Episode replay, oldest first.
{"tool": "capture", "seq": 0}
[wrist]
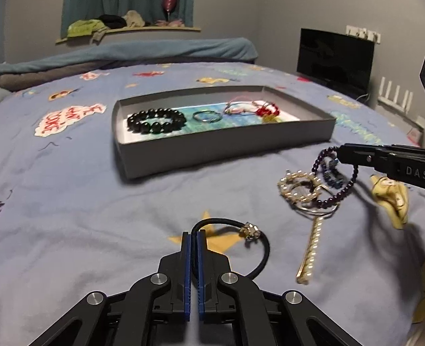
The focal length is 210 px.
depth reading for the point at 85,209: 141 mm
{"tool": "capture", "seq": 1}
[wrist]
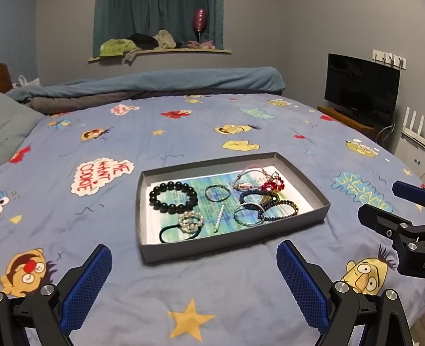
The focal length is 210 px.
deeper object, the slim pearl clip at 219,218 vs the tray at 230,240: the slim pearl clip
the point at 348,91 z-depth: 1320 mm
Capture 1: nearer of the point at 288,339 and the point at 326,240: the point at 288,339
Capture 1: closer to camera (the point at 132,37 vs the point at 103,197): the point at 103,197
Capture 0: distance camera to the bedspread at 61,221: 119 mm
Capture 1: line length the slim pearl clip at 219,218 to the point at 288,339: 205 mm
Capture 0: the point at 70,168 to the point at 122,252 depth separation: 79 mm
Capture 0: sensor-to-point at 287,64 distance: 1810 mm
